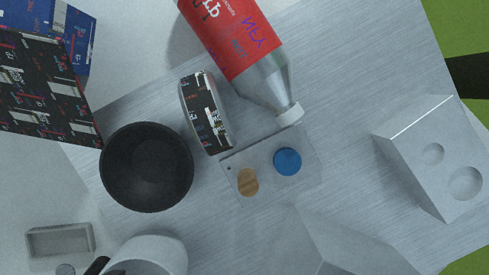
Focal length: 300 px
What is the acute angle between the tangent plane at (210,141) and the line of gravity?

Approximately 55°

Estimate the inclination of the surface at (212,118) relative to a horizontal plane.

Approximately 5°

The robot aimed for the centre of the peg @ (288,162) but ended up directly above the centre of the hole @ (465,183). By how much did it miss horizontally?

Approximately 19 cm

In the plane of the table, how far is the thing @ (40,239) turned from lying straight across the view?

Approximately 5°

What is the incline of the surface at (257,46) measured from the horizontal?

Approximately 12°

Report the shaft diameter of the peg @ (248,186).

Approximately 2 cm

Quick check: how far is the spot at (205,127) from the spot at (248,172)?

Approximately 9 cm

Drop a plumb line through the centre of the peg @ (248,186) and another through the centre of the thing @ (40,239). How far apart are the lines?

Approximately 24 cm

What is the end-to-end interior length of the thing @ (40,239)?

Approximately 7 cm

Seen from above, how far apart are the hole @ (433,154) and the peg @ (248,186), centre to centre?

Approximately 20 cm

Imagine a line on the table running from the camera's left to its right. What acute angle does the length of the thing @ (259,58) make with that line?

Approximately 55°

